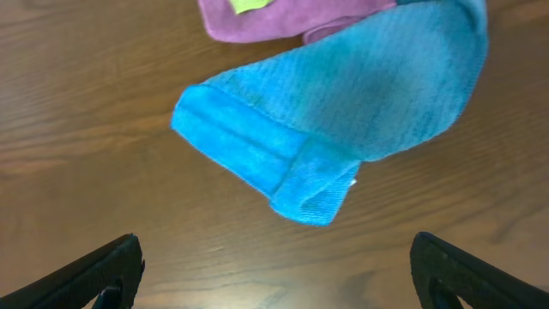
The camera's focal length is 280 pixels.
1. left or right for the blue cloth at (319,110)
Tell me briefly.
To bring the tool in line with the blue cloth at (319,110), nudge it right.
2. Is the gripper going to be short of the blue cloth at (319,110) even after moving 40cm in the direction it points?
No
